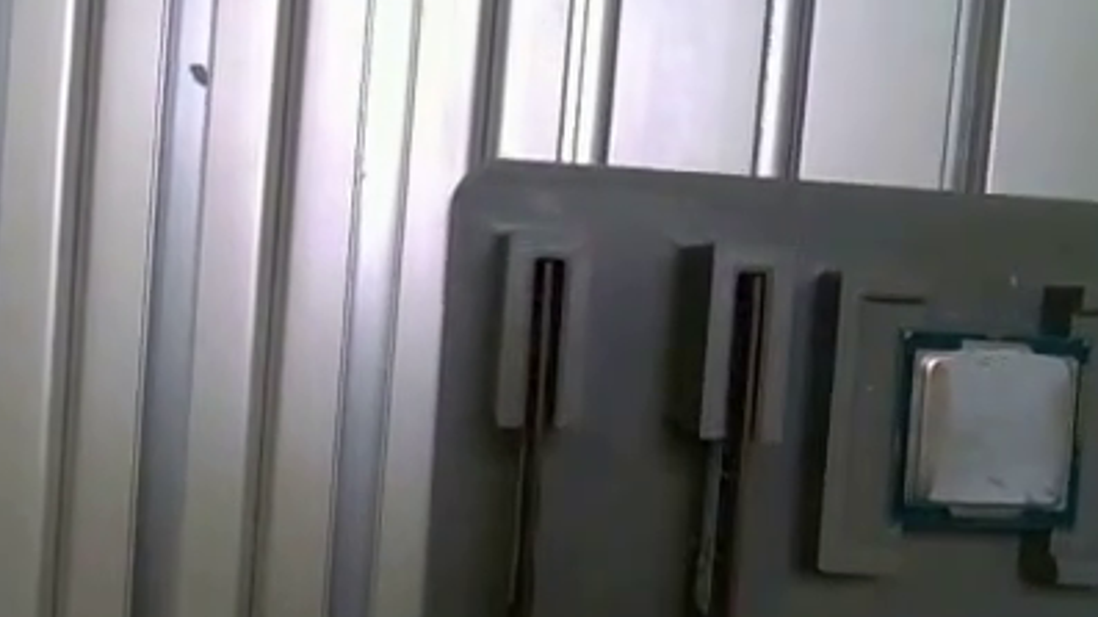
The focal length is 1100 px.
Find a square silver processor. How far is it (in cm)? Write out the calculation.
Pixel: (994, 405)
Edge pixels: (986, 516), (998, 345)
Span in the image = √((998 - 986)² + (516 - 345)²) = 171 px
True span ≈ 3.3 cm
Distance from the camera = focal length · true span / span in the image = 1100 · 3.3 / 171 = 21.2 cm
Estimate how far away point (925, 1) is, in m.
0.22
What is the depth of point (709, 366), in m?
0.19
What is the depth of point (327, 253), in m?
0.22
